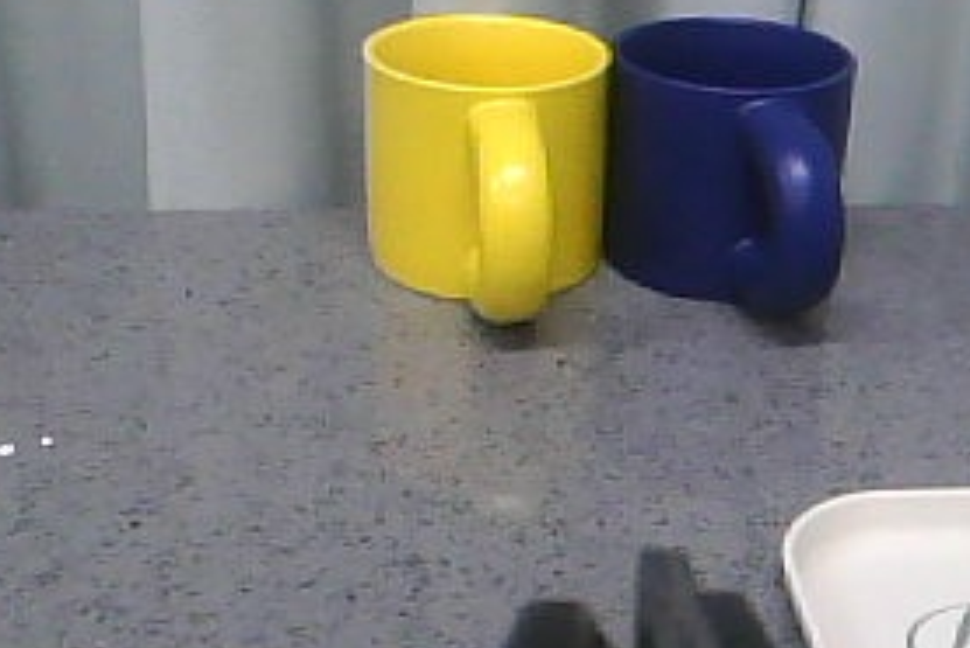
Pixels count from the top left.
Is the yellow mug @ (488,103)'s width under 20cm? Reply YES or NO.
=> YES
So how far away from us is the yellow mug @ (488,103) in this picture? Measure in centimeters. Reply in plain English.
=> Relative to the camera, the yellow mug @ (488,103) sits at a depth of 57.4cm.
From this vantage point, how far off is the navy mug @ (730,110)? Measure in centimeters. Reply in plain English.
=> The camera sees the navy mug @ (730,110) at a depth of 57.9cm.
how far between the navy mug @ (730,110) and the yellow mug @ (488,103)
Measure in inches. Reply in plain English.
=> The Euclidean distance from the navy mug @ (730,110) to the yellow mug @ (488,103) measures 3.2in.
